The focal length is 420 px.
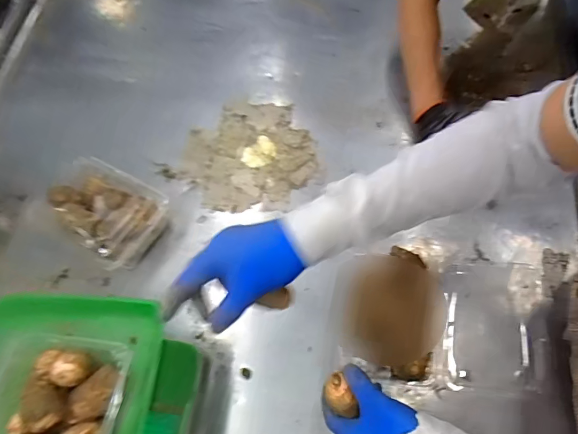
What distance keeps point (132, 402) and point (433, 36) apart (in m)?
0.72

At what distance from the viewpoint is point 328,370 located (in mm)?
570

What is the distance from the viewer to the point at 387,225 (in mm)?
388

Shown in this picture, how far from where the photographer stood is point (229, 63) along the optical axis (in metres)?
0.84

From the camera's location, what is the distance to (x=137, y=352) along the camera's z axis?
529mm

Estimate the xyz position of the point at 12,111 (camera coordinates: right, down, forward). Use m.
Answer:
(-0.487, -0.186, 0.877)

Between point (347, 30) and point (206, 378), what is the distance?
0.70 m

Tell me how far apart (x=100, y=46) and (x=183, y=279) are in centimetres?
71.1

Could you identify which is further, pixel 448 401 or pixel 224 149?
pixel 224 149

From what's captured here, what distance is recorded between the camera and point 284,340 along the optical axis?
1.943ft

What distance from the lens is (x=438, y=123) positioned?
2.117 ft

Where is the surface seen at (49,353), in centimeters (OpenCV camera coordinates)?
(-25.6, 15.2, 50.6)

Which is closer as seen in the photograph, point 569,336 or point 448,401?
point 569,336

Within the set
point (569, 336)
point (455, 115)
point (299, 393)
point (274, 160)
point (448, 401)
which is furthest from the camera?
point (274, 160)

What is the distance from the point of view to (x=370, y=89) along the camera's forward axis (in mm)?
781

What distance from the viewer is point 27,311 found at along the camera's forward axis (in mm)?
548

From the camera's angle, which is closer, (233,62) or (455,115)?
(455,115)

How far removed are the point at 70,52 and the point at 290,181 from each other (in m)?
0.54

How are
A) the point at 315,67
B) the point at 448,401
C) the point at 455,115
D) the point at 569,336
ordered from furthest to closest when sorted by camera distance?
the point at 315,67 → the point at 455,115 → the point at 448,401 → the point at 569,336

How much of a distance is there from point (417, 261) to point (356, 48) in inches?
19.36

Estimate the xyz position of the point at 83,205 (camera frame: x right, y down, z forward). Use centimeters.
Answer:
(-29.3, -1.4, 68.6)

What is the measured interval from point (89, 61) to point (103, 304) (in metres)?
0.57

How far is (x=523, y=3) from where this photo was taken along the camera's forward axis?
31.77 inches
